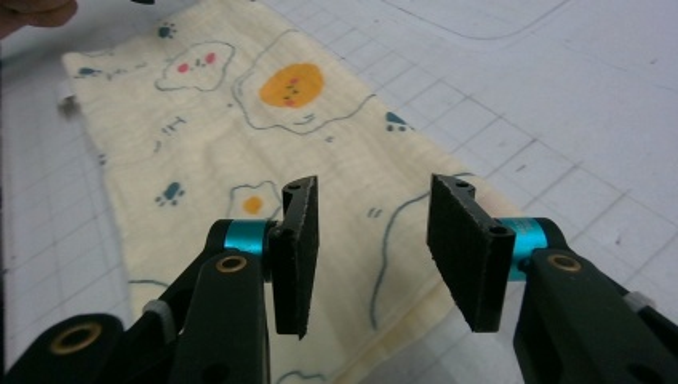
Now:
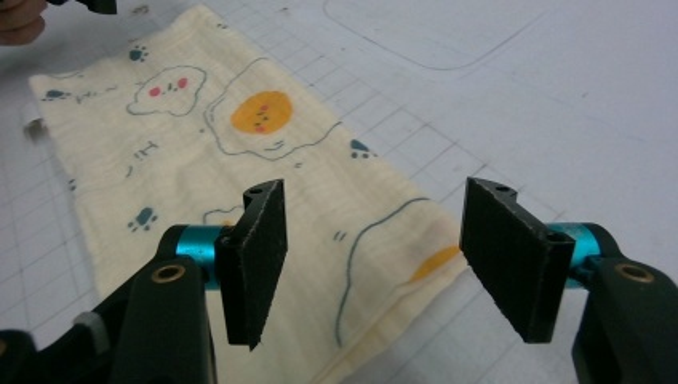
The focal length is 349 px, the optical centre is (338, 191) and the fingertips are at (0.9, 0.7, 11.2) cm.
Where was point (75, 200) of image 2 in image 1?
[105, 175]
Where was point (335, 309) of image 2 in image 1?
[369, 290]
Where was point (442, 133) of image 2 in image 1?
[485, 106]
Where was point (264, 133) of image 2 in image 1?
[294, 107]
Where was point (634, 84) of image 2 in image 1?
out of view
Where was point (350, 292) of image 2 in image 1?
[387, 271]
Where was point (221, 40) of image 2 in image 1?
[249, 14]
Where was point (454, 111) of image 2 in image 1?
[499, 82]
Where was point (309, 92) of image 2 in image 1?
[341, 63]
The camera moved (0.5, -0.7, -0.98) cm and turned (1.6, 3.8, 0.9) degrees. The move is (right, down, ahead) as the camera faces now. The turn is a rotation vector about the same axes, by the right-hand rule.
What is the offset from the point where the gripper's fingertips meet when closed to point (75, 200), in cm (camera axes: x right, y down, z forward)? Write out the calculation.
In image 1: (105, 175)
Lens distortion: small
Without the rotation = (105, 175) rotated by (-1.6, -3.8, -0.9) degrees = (70, 188)
Parallax in y = 188 − 200 = -12 px
Pixels from centre = 188 − 191 = -3 px
Depth = (focal length × move down − pixels from centre × move ahead) / parallax = (349 × (-0.7) − (-3) × (-0.98)) / (-12) = (-244.3 − 2.94) / (-12) = -247.24 / (-12) = 20.6 cm
Right of the camera ≈ -15.7 cm
Down from the camera ≈ 0.6 cm
Offset = (right, down, depth) − fingertips = (-15.7, 0.6, 20.6) − (0.9, 0.7, 11.2) = (-16.6, -0.1, 9.4) cm
Would the fingertips close on that exact spot? no
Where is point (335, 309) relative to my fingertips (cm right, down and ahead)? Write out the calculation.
In image 1: (369, 290)
Lens distortion: small
Without the rotation = (369, 290) rotated by (-1.6, -3.8, -0.9) degrees = (348, 300)
Parallax in x = 348 − 335 = 13 px
Pixels from centre = 348 − 338 = 10 px
Depth = (focal length × move right − pixels from centre × move ahead) / parallax = (349 × 0.5 − 10 × (-0.98)) / 13 = (174.5 − (-9.8)) / 13 = 184.3 / 13 = 14.2 cm
Right of the camera = (x − centre x) × depth / focal length = (335 − 338) × 14.2 / 349 = -0.1 cm
Down from the camera = (y − centre y) × depth / focal length = (309 − 191) × 14.2 / 349 = 4.8 cm
Offset = (right, down, depth) − fingertips = (-0.1, 4.8, 14.2) − (0.9, 0.7, 11.2) = (-1.0, 4.1, 3.0) cm
Would the fingertips close on that exact spot? no
